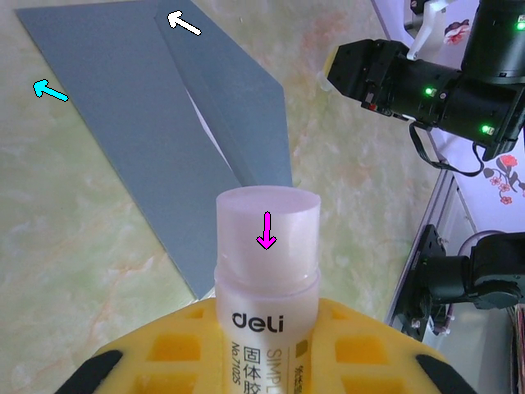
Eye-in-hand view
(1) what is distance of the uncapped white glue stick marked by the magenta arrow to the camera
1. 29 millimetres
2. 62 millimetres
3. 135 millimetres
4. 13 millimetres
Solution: 2.
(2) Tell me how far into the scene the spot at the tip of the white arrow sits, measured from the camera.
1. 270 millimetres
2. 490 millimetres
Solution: 1.
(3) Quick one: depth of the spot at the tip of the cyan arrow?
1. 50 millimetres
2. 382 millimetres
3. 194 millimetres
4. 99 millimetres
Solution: 3.
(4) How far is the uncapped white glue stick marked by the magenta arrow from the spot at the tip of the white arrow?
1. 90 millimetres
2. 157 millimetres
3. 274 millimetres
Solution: 3.
